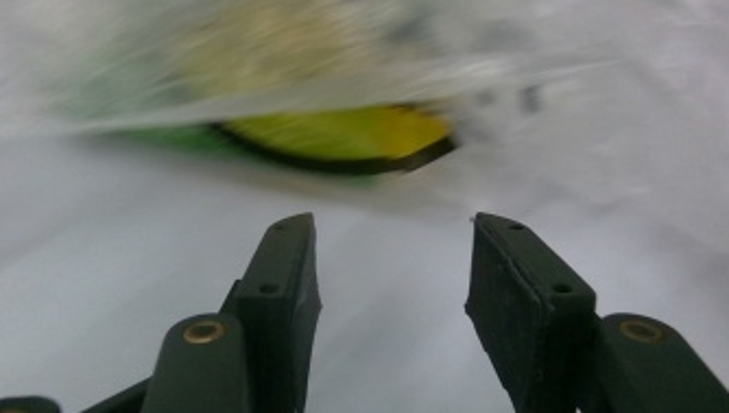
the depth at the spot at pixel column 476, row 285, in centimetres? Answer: 9.8 centimetres.
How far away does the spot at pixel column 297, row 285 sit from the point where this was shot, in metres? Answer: 0.079 metres.
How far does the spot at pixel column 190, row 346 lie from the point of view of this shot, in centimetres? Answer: 6.6 centimetres.
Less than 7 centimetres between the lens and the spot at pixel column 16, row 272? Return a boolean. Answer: False
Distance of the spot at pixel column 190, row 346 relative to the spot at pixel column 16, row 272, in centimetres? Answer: 11.3 centimetres.
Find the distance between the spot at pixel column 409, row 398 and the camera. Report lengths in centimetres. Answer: 13.5 centimetres.
